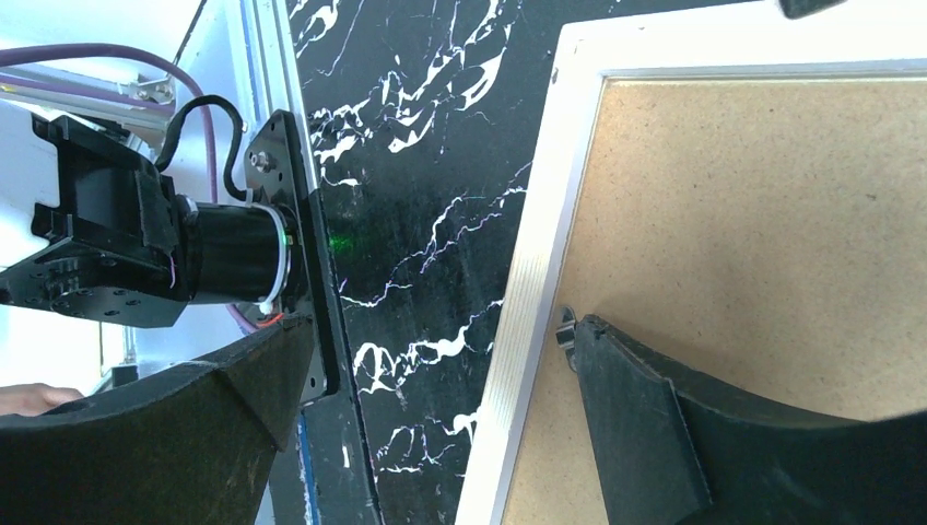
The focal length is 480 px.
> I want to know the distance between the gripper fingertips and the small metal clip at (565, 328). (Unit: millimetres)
I estimate 43 mm.
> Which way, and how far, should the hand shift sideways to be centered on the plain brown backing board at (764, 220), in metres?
About 0.085 m right.
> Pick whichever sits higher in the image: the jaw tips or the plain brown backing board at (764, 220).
The plain brown backing board at (764, 220) is higher in the image.
